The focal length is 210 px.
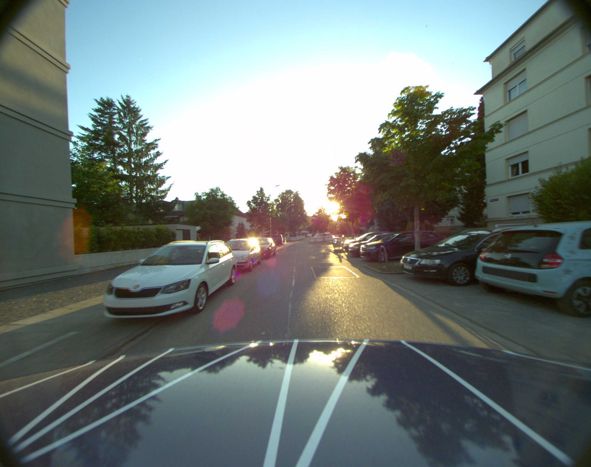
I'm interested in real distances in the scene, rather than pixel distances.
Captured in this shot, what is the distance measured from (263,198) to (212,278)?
2453cm

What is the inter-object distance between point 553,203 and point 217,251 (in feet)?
48.9

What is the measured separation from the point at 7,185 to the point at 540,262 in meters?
14.5

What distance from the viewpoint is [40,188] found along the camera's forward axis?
25.7 ft

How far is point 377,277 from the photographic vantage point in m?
7.68

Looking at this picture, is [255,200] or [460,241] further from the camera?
[255,200]

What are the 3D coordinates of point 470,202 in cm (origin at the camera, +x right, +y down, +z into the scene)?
(1861, -353, 2228)

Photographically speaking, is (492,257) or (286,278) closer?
(492,257)

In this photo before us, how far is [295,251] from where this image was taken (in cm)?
2095

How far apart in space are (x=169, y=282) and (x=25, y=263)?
785cm

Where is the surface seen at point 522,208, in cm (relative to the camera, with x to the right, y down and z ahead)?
(1706, -203, 1567)

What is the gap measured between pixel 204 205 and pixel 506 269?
3116 centimetres

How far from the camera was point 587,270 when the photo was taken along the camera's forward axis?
3297 mm

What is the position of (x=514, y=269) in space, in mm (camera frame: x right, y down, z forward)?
(4234, 658, 4028)

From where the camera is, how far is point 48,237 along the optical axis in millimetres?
8053

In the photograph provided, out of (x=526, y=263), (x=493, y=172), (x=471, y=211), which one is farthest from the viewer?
(x=471, y=211)

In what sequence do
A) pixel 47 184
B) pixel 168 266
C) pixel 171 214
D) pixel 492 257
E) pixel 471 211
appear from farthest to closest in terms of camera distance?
1. pixel 171 214
2. pixel 471 211
3. pixel 47 184
4. pixel 168 266
5. pixel 492 257

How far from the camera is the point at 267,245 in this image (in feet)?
54.3

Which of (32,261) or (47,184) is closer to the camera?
(32,261)

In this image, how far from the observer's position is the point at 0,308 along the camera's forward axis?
17.8 feet

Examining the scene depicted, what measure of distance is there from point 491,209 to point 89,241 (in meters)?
28.2

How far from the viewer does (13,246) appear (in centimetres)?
705

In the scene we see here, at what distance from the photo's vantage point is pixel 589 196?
28.5 ft
